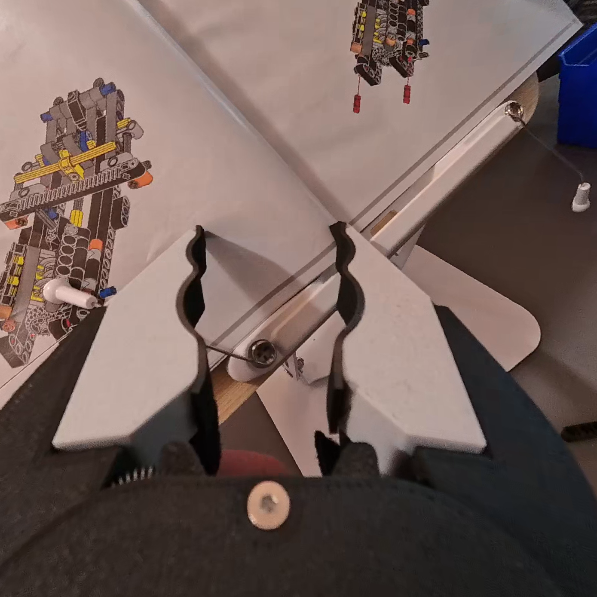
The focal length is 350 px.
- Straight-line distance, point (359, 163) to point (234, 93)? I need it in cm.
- ~7.3 cm.
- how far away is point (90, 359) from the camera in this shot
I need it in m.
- ~0.074 m.
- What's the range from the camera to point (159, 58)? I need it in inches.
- ~5.1 in.
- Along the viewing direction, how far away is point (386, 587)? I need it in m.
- ~0.047 m.
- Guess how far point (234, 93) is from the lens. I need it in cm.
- ~16.2 cm.
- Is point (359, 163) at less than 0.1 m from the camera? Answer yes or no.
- No.
